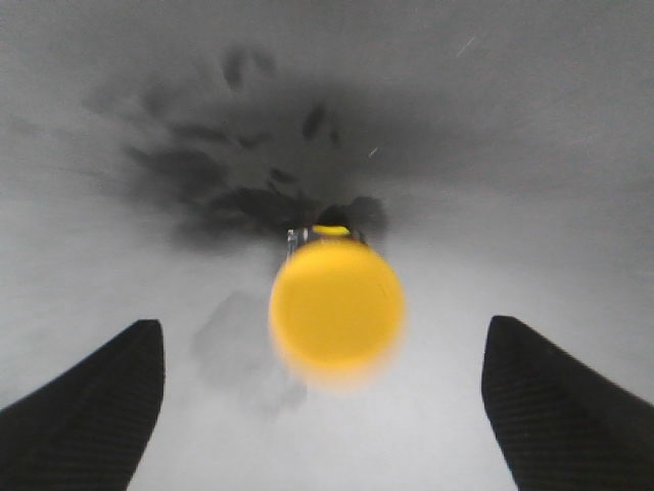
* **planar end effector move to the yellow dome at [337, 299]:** 3 millimeters to the right and 8 millimeters up
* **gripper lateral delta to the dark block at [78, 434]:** 39 millimeters to the left
